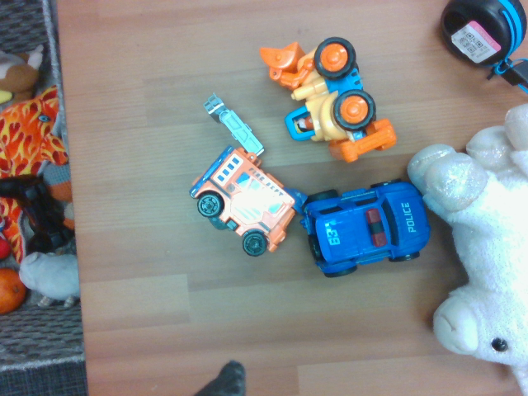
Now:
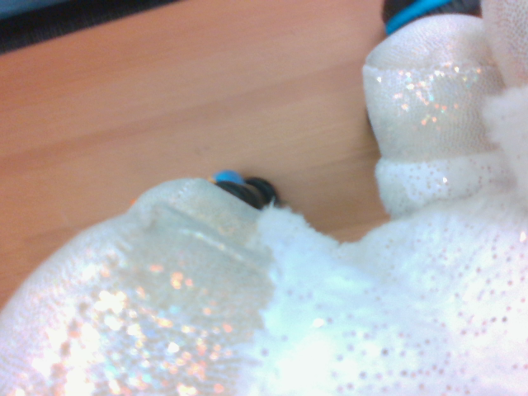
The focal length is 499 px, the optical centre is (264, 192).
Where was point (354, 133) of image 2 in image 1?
[420, 26]
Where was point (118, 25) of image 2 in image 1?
out of view
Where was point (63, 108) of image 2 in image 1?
out of view
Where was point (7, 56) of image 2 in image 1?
out of view
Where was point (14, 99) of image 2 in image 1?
out of view
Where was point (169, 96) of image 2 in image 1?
out of view
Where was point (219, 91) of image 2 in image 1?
out of view
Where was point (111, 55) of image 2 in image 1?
out of view
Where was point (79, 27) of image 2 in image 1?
out of view
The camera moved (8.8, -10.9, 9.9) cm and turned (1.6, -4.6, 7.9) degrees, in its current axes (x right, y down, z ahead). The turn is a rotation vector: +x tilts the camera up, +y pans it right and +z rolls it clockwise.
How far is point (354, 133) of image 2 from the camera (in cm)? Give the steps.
Same point in image 1: (420, 26)
Lens distortion: small
Without the rotation = (420, 26) rotated by (-1.6, 4.6, -7.9) degrees = (439, 14)
Disparity in y = 14 - 133 = -119 px
Pixels from centre = 14 - 192 = -178 px
Depth = (focal length * move down - pixels from centre * move ahead) / disparity = (499 * (-10.9) - (-178) * 9.9) / (-119) = (-5439.1 - (-1762.2)) / (-119) = -3676.9 / (-119) = 30.9 cm
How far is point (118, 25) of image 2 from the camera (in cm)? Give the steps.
Same point in image 1: out of view, so can't triangulate
Estimated depth ≈ 33.8 cm
